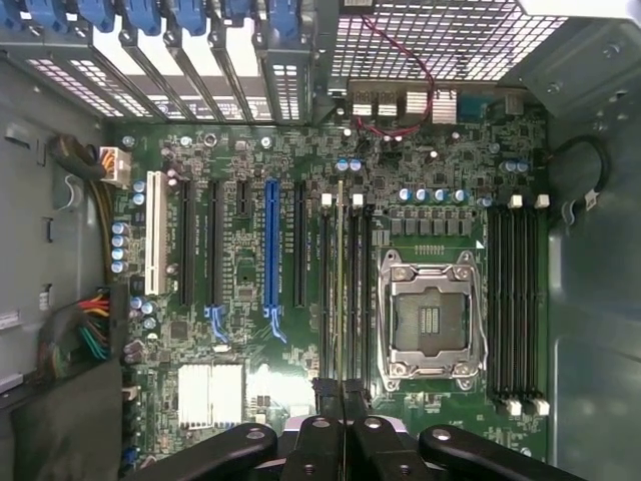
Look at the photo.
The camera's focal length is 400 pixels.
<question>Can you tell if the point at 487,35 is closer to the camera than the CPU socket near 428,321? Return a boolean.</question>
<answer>true</answer>
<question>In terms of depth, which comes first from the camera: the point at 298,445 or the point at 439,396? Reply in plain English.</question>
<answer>The point at 298,445 is closest.</answer>
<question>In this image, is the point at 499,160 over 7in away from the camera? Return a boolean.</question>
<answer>true</answer>
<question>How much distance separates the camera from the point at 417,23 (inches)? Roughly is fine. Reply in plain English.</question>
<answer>Roughly 7in.</answer>
